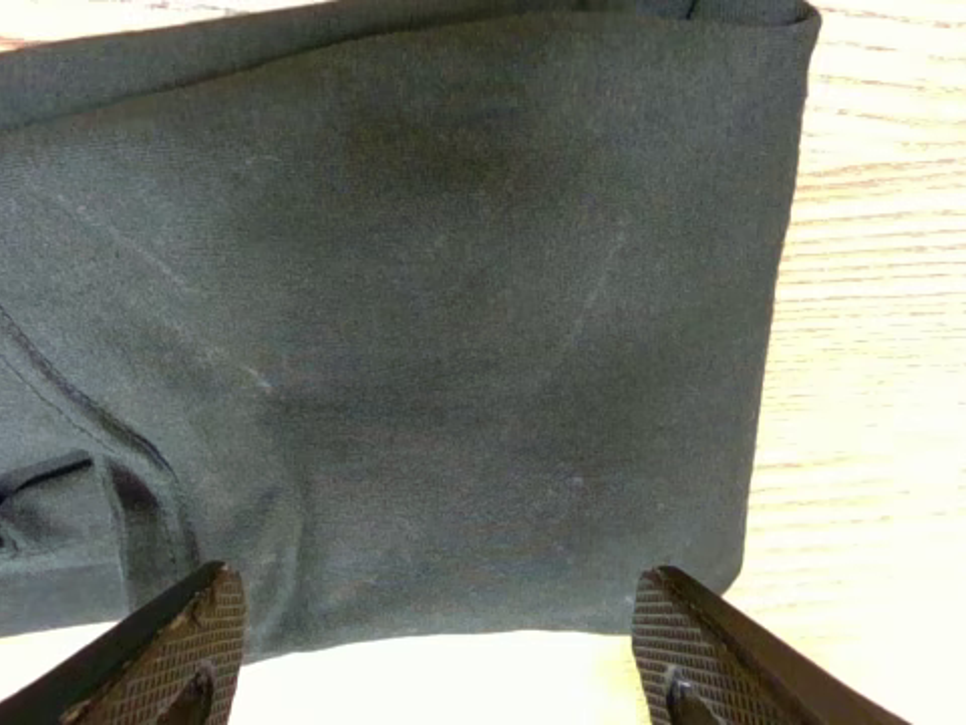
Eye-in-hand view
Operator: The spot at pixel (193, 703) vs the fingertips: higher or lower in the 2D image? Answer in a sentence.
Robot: The spot at pixel (193, 703) is lower in the 2D image.
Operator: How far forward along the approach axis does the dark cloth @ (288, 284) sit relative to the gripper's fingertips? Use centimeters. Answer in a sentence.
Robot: The along-axis distance from the fingertips to the dark cloth @ (288, 284) works out to 8.2 cm.
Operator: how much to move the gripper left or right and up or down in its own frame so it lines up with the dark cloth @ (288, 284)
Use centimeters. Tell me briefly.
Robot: Go 3.7 cm to the left and 2.1 cm up.
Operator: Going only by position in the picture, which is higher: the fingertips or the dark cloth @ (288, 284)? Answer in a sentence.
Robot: In the picture, the dark cloth @ (288, 284) appears higher than the fingertips.
